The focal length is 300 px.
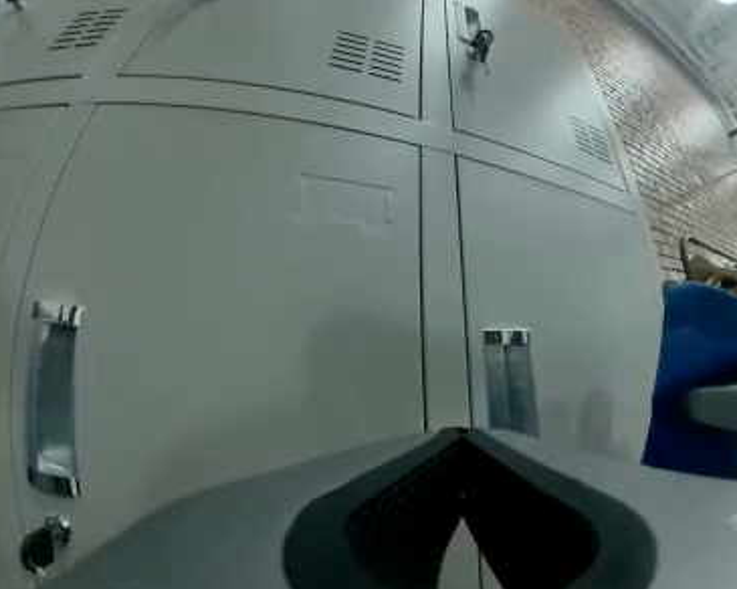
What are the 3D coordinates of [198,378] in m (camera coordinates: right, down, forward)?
(-0.094, 0.045, 0.165)

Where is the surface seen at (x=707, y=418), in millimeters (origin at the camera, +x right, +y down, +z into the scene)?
(185, 77, 97)

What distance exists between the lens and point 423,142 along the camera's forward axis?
23.3 centimetres

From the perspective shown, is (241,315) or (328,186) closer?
(241,315)

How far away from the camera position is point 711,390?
0.10 metres

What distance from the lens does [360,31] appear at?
25.9 centimetres

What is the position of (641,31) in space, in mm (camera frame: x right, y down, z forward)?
(3521, -3885, 2301)

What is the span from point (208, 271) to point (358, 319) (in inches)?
3.62

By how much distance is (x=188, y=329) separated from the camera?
17.0 centimetres

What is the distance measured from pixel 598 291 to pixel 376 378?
22.1 cm

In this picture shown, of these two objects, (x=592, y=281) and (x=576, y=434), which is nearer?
(x=576, y=434)

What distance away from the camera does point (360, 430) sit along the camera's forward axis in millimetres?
170

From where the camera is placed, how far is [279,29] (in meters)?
0.24

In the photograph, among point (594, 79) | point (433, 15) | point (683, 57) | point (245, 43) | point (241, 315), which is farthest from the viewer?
point (683, 57)

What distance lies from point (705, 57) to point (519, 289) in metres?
6.06

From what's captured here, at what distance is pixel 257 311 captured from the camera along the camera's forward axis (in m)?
0.18

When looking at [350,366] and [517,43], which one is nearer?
[350,366]

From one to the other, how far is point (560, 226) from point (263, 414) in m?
0.28

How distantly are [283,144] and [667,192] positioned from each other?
2303 mm

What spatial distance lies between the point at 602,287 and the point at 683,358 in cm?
13.9

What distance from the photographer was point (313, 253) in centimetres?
19.3

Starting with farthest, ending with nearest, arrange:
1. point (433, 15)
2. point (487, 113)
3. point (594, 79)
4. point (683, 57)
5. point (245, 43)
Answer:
1. point (683, 57)
2. point (594, 79)
3. point (433, 15)
4. point (487, 113)
5. point (245, 43)

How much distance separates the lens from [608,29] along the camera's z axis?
1975 mm
